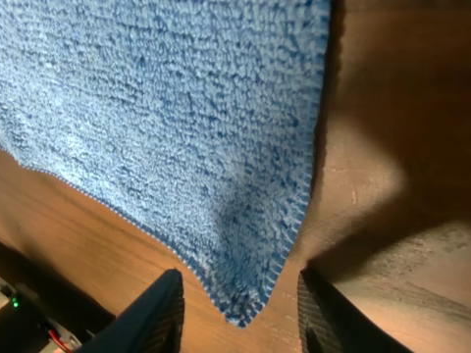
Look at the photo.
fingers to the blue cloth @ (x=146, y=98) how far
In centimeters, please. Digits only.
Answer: 6
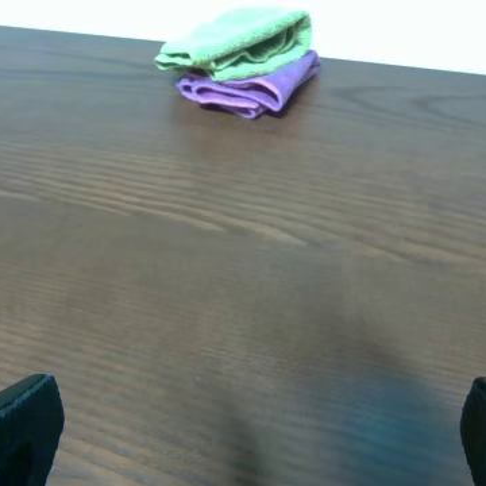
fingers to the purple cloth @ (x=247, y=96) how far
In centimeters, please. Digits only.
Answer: 39
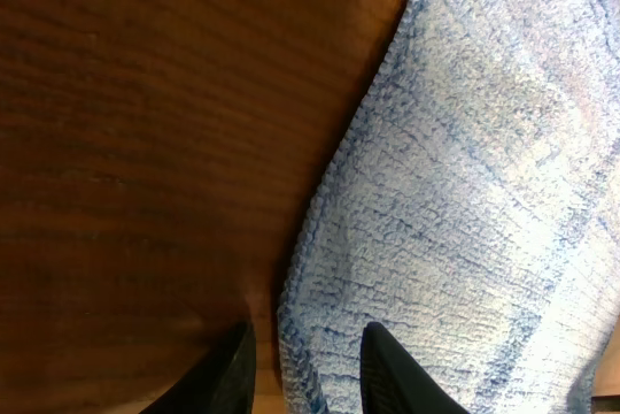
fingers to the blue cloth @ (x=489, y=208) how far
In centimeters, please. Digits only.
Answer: 9
